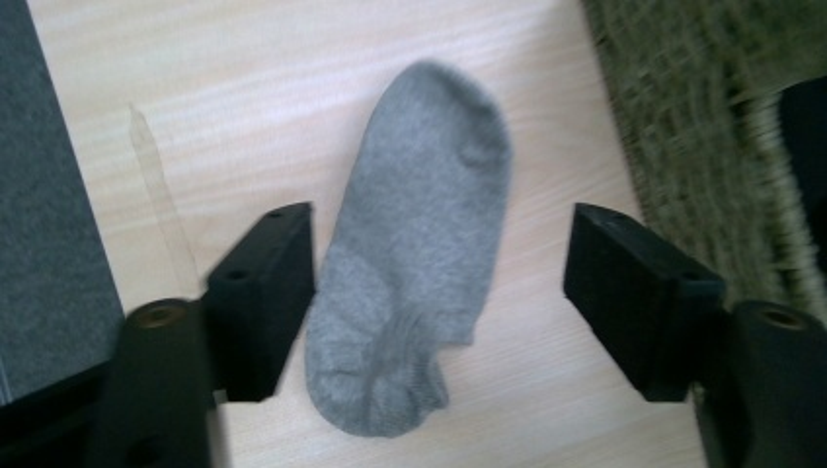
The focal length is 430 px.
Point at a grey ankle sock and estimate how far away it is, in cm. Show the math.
Location: (410, 242)
Endpoints: (357, 433), (467, 79)
Size in pixels = sqrt((467 - 357)**2 + (433 - 79)**2) = 371 px
Physical size ~ 16.1 cm
Depth = focal length * physical size / size in pixels = 430 * 16.1 / 371 = 18.7 cm
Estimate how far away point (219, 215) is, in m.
0.19
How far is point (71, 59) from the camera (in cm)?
18.9
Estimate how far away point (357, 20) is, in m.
0.20
